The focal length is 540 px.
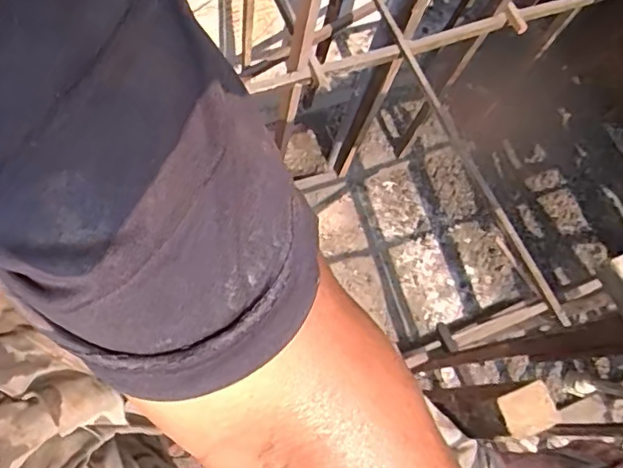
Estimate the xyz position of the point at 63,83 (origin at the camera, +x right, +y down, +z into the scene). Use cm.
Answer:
(-5.6, -3.4, 11.2)

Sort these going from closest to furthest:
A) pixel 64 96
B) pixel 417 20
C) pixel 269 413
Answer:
pixel 64 96, pixel 269 413, pixel 417 20

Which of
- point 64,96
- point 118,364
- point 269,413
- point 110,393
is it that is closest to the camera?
point 64,96

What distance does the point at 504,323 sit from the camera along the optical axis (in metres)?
2.302

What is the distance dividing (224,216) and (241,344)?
0.109 ft

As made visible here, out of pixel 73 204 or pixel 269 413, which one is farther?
pixel 269 413

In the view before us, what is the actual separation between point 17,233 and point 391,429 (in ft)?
0.391

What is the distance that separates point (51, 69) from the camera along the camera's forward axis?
0.110m

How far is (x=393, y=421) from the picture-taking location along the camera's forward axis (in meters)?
0.175

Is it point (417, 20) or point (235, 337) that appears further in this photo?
point (417, 20)

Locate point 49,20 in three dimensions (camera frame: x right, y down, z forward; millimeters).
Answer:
(-58, -47, 108)

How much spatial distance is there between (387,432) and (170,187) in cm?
9.8

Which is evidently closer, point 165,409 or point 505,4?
point 165,409

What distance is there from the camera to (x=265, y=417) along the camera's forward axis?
16.2cm

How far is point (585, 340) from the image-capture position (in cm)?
121.6

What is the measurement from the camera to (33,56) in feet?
0.352

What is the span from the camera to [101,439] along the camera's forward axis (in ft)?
1.295

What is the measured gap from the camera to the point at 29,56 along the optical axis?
0.107m

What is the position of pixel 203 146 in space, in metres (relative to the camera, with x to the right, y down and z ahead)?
(-0.028, -0.023, 0.136)

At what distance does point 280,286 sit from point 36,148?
72 millimetres

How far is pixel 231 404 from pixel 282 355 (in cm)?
1.9

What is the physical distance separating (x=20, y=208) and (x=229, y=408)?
3.10 inches

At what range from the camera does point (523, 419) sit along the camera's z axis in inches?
28.13
